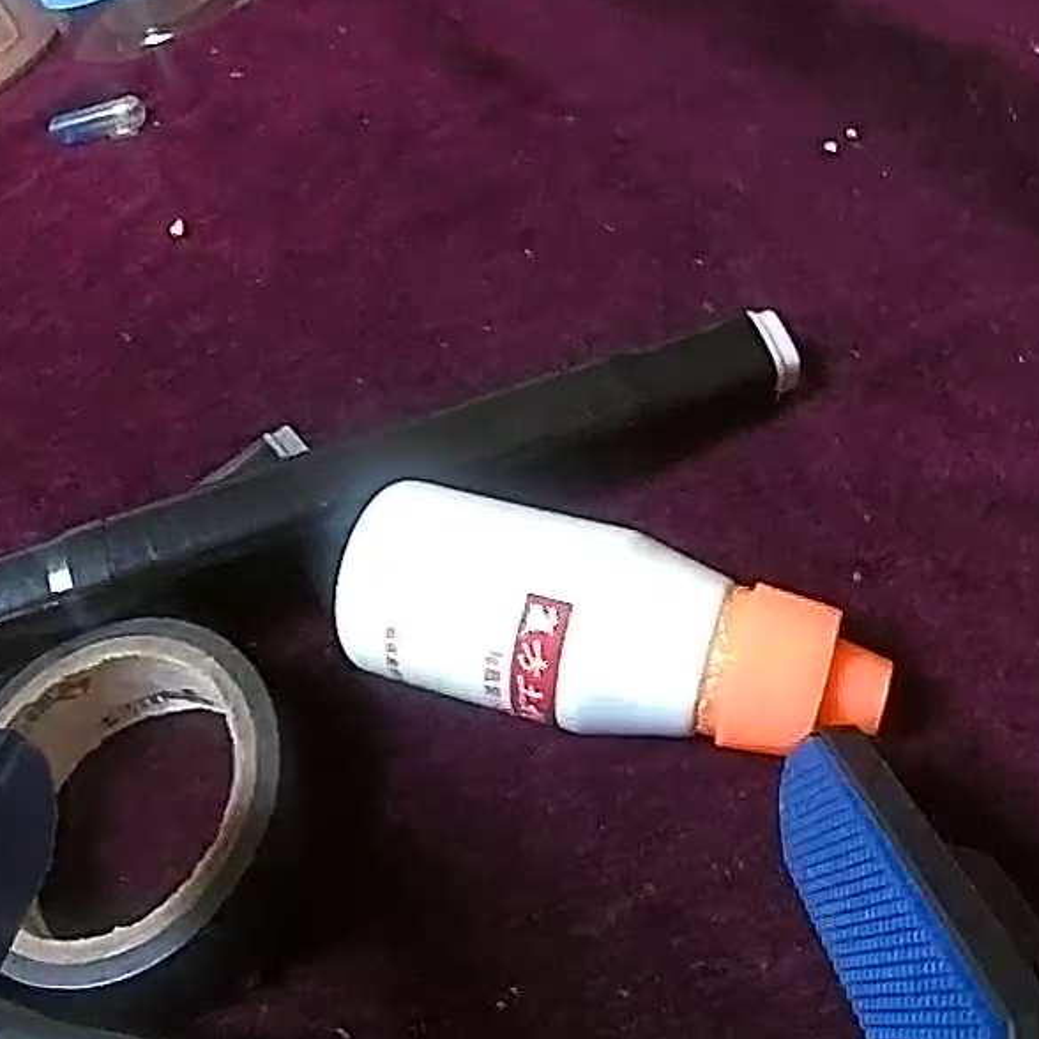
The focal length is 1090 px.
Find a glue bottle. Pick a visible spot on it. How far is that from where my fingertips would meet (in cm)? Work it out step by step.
Where the fingertips would meet: pixel (420, 750), depth ≈ 12.9 cm
Glue bottle: pixel (571, 624), depth ≈ 12.5 cm
Ahead = object depth - fingertip depth = 12.5 - 12.9 = -0.4 cm
Right of the fingertips ≈ 1.8 cm
Down from the fingertips ≈ -1.6 cm
Total distance = sqrt(ahead^2 + right^2 + down^2) = sqrt((-0.4)^2 + 1.8^2 + (-1.6)^2) = 2.4 cm
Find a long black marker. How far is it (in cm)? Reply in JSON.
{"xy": [119, 568], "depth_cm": 15.5}
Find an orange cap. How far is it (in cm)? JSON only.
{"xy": [778, 679], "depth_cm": 11.8}
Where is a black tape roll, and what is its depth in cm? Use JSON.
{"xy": [198, 942], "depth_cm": 12.2}
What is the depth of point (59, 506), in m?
0.209
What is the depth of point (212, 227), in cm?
25.7
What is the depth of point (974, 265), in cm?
16.8
